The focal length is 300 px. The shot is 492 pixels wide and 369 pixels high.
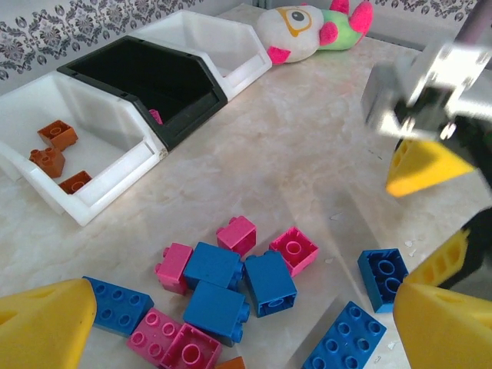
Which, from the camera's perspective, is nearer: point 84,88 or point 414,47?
point 84,88

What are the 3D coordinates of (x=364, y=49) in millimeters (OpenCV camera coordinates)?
(234, -261, 567)

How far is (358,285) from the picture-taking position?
0.871 ft

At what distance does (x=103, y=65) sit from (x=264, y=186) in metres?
0.28

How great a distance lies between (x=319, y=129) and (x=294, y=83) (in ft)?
0.41

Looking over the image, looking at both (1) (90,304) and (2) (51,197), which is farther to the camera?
(2) (51,197)

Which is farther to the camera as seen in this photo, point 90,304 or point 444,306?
point 90,304

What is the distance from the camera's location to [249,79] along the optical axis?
1.457 feet

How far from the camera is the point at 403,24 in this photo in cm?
61.3

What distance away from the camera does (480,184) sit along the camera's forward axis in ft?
1.11

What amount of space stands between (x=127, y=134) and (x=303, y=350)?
28.9 cm

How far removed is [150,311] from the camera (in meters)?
0.23

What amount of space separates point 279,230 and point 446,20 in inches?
22.09

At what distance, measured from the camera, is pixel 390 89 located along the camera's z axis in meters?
0.15

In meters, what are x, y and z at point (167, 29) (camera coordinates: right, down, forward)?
(-0.119, -0.255, 0.487)

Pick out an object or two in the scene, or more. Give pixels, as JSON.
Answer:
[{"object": "pink brick", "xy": [156, 116]}]

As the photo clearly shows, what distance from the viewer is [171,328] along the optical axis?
22.7cm

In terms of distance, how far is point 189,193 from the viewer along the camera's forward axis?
342 millimetres
